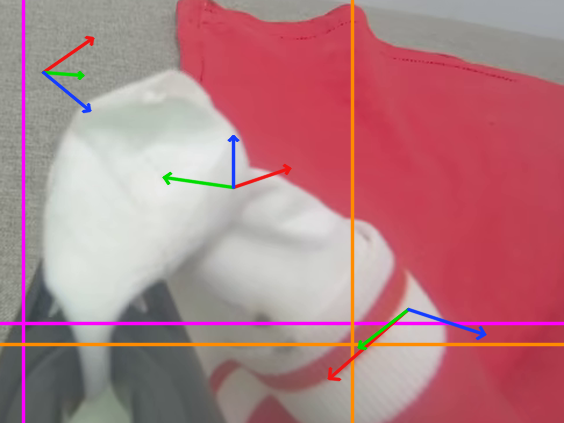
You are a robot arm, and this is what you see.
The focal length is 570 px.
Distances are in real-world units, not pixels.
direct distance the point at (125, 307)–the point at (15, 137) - 16.7 centimeters
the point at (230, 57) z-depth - 30.4 centimeters
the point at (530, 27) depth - 68.6 centimeters
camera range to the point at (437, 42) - 40.5 centimeters
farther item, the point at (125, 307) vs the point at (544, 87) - the point at (544, 87)
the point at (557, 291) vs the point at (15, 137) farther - the point at (557, 291)
